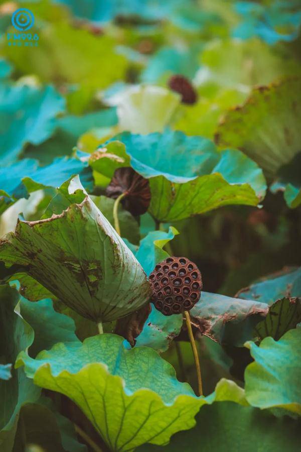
(1) Find the distance between the brown seed pod @ column 175, row 285 and the camera.
Solution: about 1.3 m
(2) Which is nearer to the camera, would you say: the blue-green lotus leaf @ column 190, row 173 or the green lotus stem @ column 194, row 352?
Solution: the green lotus stem
(3) Range to the green lotus leaf @ column 122, row 389?
Solution: about 1.2 m
